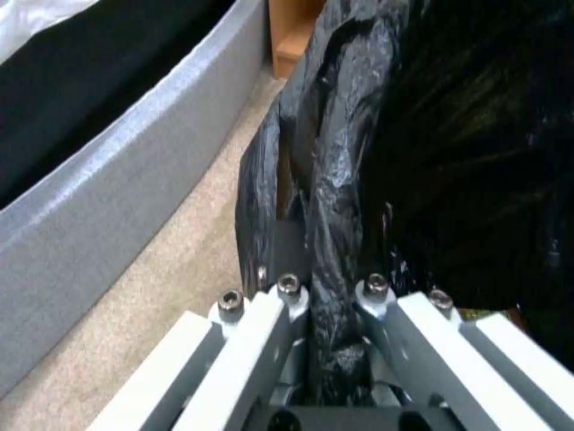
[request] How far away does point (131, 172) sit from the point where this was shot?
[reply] 0.483 m.
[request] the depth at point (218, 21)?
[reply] 0.636 m.
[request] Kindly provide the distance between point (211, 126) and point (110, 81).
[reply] 0.214 m.
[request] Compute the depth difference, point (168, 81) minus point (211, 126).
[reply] -0.103 m.
